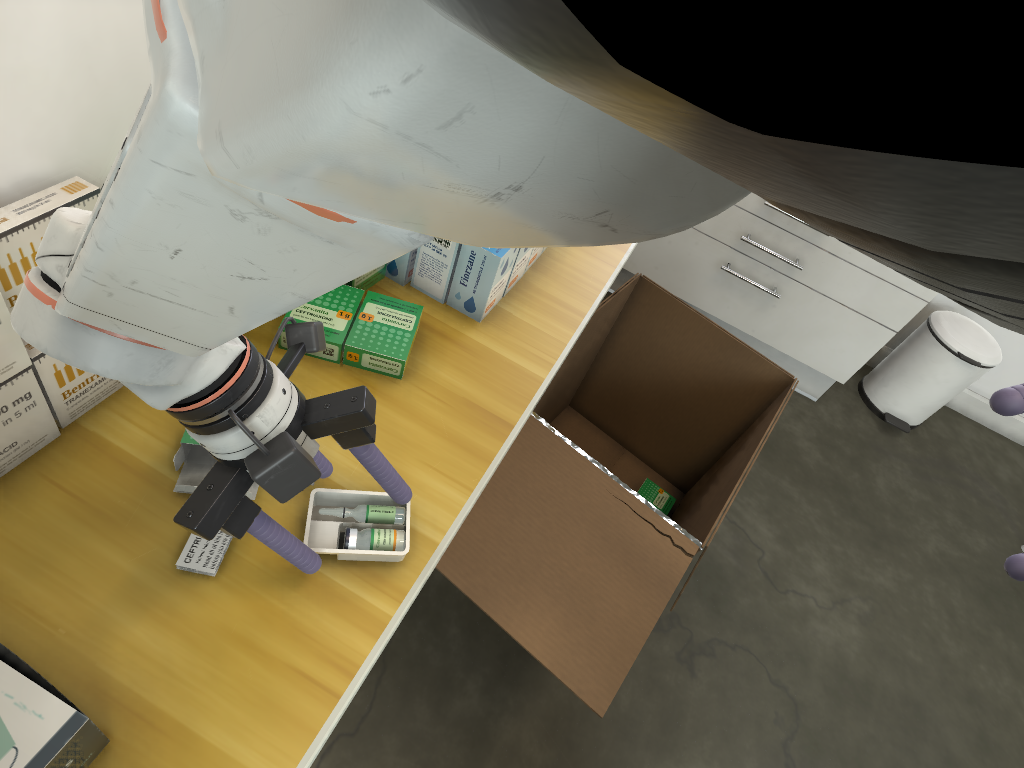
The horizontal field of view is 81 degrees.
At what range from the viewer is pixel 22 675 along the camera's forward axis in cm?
36.1

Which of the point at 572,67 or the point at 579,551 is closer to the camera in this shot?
the point at 572,67

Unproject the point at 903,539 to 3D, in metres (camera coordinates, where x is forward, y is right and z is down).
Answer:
(1.803, 1.176, 0.467)

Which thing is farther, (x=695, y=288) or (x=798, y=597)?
(x=695, y=288)

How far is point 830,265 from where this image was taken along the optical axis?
176.7 centimetres

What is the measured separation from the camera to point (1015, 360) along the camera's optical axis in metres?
2.156

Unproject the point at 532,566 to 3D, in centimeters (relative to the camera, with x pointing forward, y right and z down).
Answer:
(84.6, 2.9, 25.7)

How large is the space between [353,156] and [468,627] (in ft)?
4.319

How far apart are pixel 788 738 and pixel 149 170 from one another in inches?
62.55

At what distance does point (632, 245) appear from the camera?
3.298 feet

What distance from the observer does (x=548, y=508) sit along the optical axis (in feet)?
3.004

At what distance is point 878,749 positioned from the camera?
1.349 metres

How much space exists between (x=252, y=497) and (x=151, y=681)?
0.156 metres

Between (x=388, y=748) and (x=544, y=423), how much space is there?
0.658 meters

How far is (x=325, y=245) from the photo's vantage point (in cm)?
14.3

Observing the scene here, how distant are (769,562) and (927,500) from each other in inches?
29.60

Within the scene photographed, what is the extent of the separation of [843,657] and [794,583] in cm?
19.4

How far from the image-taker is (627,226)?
0.312 ft

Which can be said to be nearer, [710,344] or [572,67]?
[572,67]

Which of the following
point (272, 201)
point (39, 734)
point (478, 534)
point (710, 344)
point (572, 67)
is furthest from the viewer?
point (710, 344)

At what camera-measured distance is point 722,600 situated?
1.488 metres

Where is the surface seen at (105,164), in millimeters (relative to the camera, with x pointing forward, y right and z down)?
(515, -349, -188)

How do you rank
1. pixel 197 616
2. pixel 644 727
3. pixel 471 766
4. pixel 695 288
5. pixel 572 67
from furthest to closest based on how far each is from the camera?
pixel 695 288, pixel 644 727, pixel 471 766, pixel 197 616, pixel 572 67
